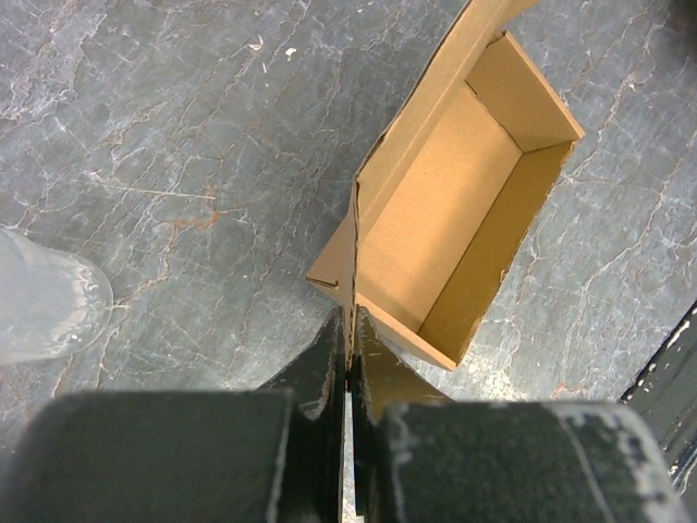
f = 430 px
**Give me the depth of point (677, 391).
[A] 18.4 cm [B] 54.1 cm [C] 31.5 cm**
C

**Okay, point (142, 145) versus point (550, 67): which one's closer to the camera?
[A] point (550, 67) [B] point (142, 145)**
B

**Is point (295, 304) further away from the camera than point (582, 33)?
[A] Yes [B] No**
B

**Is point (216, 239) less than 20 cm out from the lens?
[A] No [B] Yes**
A

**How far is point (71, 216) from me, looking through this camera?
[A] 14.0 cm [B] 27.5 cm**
B

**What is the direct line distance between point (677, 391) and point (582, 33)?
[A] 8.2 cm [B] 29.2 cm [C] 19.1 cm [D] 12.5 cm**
B

